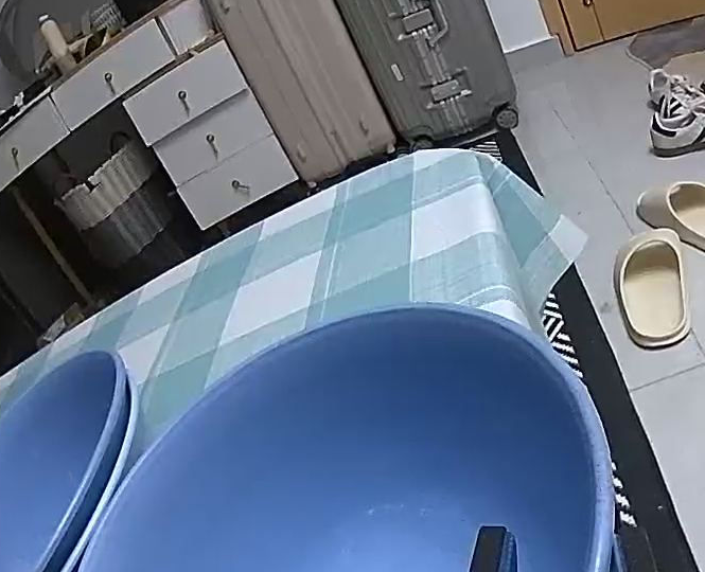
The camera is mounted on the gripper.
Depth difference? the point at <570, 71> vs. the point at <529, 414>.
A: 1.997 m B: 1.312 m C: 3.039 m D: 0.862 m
A
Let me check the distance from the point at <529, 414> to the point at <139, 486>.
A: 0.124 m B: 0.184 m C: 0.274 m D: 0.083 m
A
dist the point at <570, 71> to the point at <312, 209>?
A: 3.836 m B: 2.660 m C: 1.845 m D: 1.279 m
C
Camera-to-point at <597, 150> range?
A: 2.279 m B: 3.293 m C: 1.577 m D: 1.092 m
C
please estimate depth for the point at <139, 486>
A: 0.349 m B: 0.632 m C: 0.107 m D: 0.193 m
D
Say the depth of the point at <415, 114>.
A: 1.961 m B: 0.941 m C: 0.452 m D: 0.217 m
A
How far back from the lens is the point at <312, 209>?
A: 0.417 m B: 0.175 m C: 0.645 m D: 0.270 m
C
